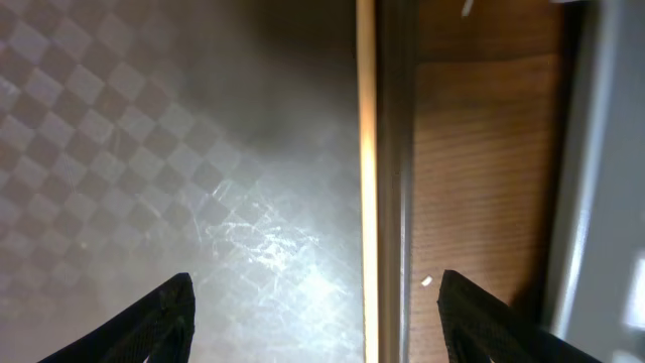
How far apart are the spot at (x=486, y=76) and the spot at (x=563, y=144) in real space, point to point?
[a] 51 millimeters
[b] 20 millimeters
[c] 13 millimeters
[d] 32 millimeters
[a]
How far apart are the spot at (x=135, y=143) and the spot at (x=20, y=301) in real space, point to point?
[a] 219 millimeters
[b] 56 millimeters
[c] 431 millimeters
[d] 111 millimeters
[d]
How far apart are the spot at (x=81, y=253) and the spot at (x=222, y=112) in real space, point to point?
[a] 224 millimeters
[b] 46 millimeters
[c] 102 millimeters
[c]
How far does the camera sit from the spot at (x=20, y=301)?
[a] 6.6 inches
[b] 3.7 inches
[a]
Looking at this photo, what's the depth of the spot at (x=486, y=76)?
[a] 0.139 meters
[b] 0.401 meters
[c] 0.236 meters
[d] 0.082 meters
[a]
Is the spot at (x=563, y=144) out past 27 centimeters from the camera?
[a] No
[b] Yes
[a]
